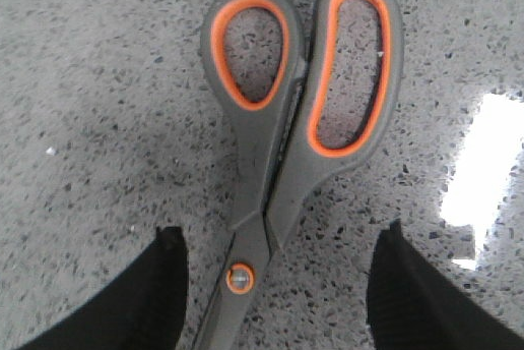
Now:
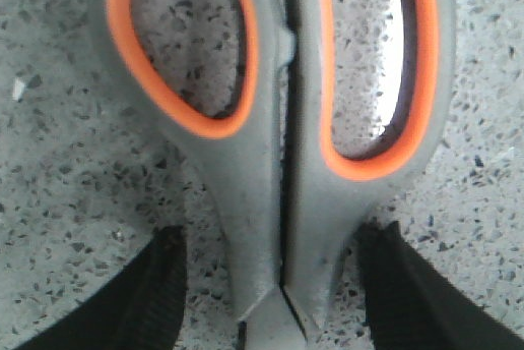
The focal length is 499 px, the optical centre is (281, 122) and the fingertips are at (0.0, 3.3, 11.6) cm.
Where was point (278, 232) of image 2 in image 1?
[270, 178]
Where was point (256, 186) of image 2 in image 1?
[264, 144]
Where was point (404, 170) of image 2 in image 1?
[353, 156]
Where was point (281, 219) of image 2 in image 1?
[274, 172]
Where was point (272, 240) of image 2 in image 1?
[264, 180]
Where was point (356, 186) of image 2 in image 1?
[322, 159]
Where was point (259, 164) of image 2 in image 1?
[269, 131]
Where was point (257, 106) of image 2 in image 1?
[276, 98]
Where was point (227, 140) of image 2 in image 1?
[254, 113]
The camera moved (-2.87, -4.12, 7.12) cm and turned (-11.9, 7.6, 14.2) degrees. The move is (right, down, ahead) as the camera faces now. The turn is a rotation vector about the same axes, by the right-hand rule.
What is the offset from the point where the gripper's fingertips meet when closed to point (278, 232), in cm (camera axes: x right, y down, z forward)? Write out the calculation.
In image 1: (270, 178)
Lens distortion: small
Without the rotation = (270, 178) rotated by (11.9, -7.6, -14.2) degrees = (205, 84)
Shift in y = 84 − 232 = -148 px
Pixels from centre = 84 − 122 = -38 px
Depth = (focal length × move down − pixels from centre × move ahead) / shift = (499 × (-4.12) − (-38) × 7.12) / (-148) = (-2055.88 − (-270.56)) / (-148) = -1785.32 / (-148) = 12.1 cm
Right of the camera = (x − centre x) × depth / focal length = (278 − 281) × 12.1 / 499 = -0.1 cm
Down from the camera = (y − centre y) × depth / focal length = (232 − 122) × 12.1 / 499 = 2.7 cm
From the fingertips = (right, down, depth) − fingertips = (-0.1, 2.7, 12.1) − (0.0, 3.3, 11.6) = (-0.1, -0.6, 0.5) cm
If I closed now, would that point be between the fingertips? maybe
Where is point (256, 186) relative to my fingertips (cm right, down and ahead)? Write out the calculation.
In image 1: (264, 144)
Lens distortion: small
Without the rotation = (264, 144) rotated by (11.9, -7.6, -14.2) degrees = (190, 52)
Shift in y = 52 − 186 = -134 px
Pixels from centre = 52 − 122 = -70 px
Depth = (focal length × move down − pixels from centre × move ahead) / shift = (499 × (-4.12) − (-70) × 7.12) / (-134) = (-2055.88 − (-498.4)) / (-134) = -1557.48 / (-134) = 11.6 cm
Right of the camera = (x − centre x) × depth / focal length = (256 − 281) × 11.6 / 499 = -0.6 cm
Down from the camera = (y − centre y) × depth / focal length = (186 − 122) × 11.6 / 499 = 1.5 cm
From the fingertips = (right, down, depth) − fingertips = (-0.6, 1.5, 11.6) − (0.0, 3.3, 11.6) = (-0.6, -1.8, 0.0) cm
If I closed now, would that point be between the fingertips? maybe
